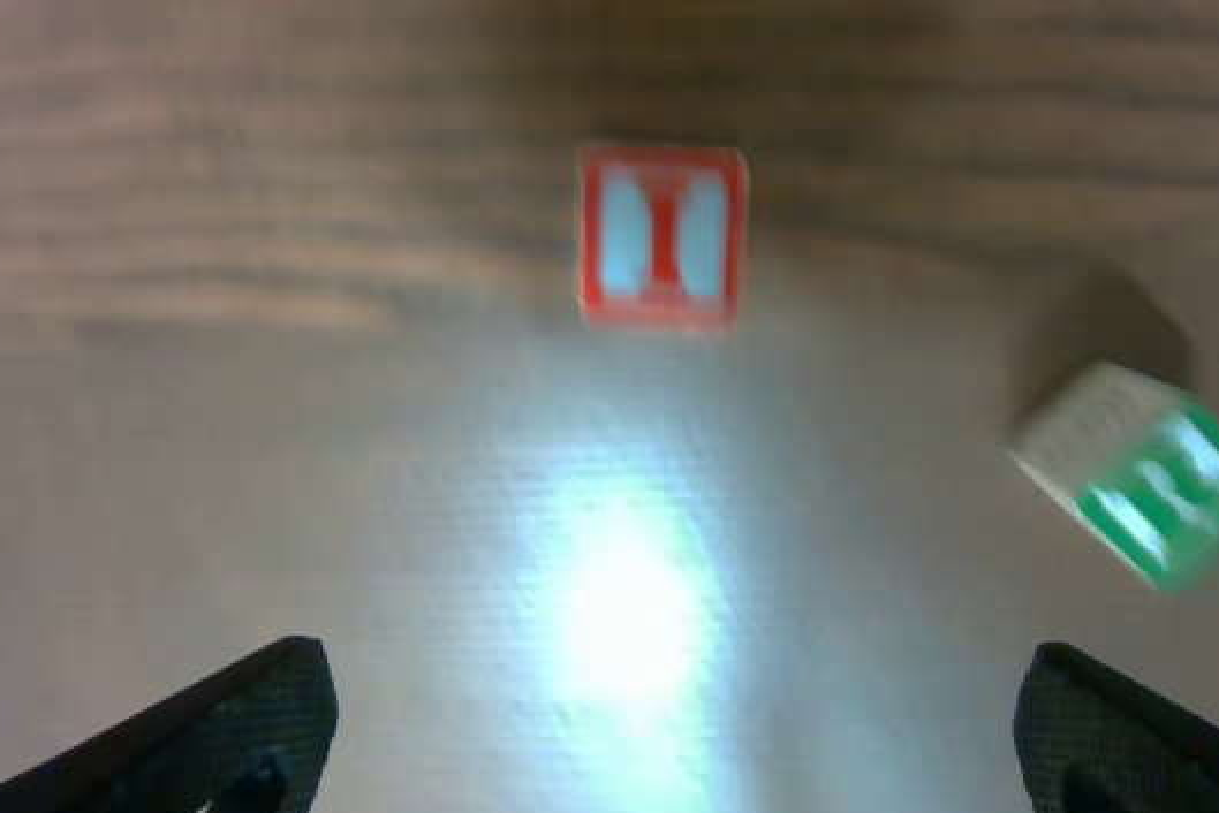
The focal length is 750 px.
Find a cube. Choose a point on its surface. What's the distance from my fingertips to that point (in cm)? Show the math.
Where the fingertips would meet: at (661, 680), depth: about 9.5 cm
Cube: at (1132, 457), depth: about 14.4 cm
Forward = object depth - fingertip depth = 14.4 - 9.5 = 4.9 cm
Right of the fingertips: about 9.1 cm
Down from the fingertips: about -2.6 cm
Distance = sqrt(forward^2 + right^2 + down^2) = sqrt(4.9^2 + 9.1^2 + (-2.6)^2) = 10.7 cm
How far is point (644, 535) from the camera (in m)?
0.186
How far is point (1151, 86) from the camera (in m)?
0.154
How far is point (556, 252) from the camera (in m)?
0.169
